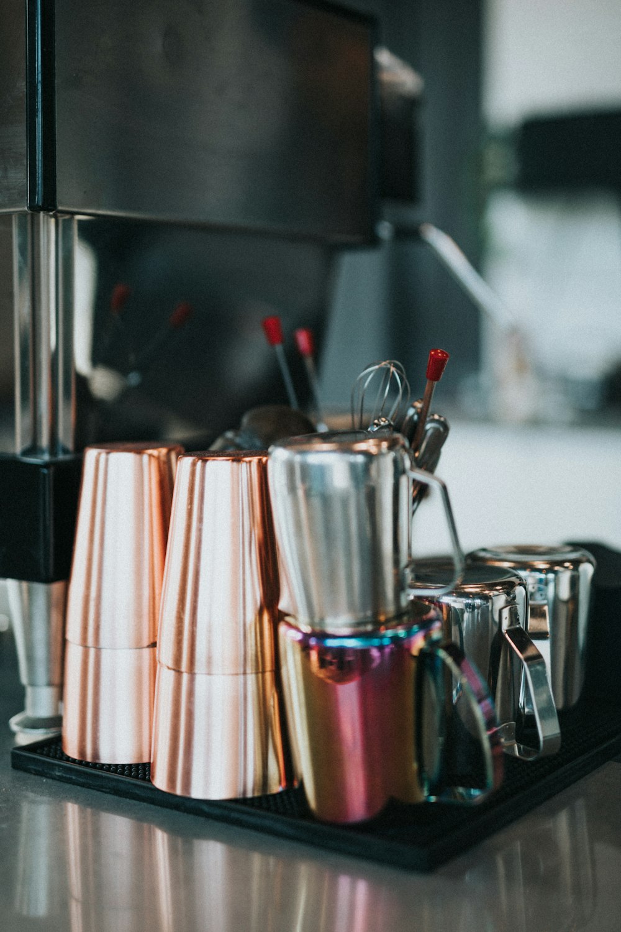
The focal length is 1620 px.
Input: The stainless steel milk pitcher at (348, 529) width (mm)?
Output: Maybe 85mm.
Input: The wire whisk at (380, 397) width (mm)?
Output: Maybe 34mm.
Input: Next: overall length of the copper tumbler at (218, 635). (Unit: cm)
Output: I make the copper tumbler at (218, 635) about 17.8cm.
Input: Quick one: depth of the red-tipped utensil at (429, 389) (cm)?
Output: The red-tipped utensil at (429, 389) sits about 88.6cm away.
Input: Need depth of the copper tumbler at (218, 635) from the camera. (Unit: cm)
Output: About 83.3cm from the camera.
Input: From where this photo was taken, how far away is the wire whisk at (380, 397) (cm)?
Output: Around 93.0cm.
